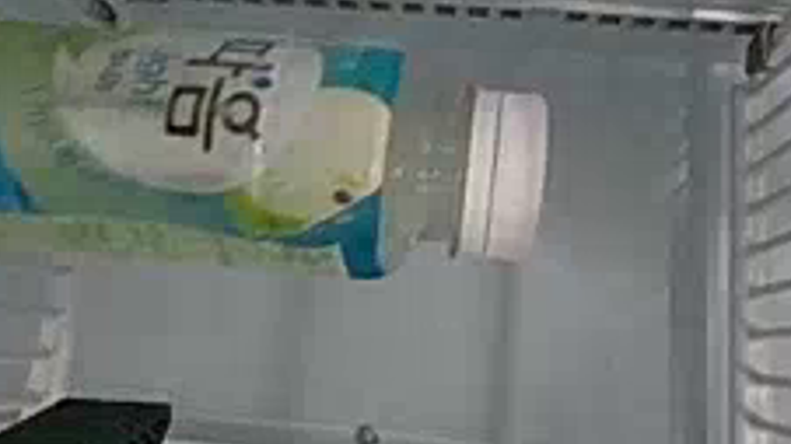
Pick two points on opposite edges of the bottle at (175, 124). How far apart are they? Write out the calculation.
True size ≈ 5.2 cm
Edges: (166, 256), (183, 30)
Size in the image = √((183 - 166)² + (256 - 30)²) = 227 px
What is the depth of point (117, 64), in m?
0.163
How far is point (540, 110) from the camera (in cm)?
16.8
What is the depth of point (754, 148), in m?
0.325
